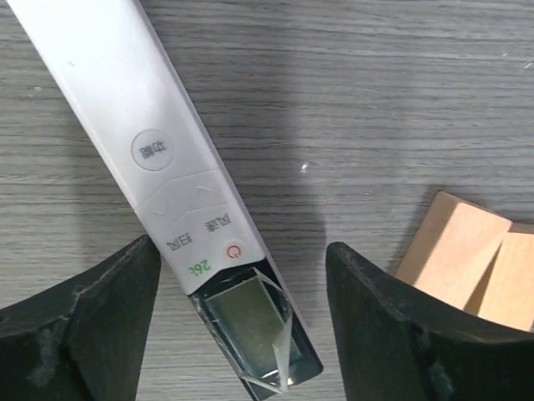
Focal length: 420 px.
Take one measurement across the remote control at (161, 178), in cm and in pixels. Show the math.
True size ≈ 3.0 cm
Endpoints: (127, 199), (213, 147)
Apparent size = √((213 − 127)² + (199 − 147)²) = 100 px
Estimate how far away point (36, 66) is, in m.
0.133
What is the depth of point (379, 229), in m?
0.162
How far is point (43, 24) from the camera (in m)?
0.108
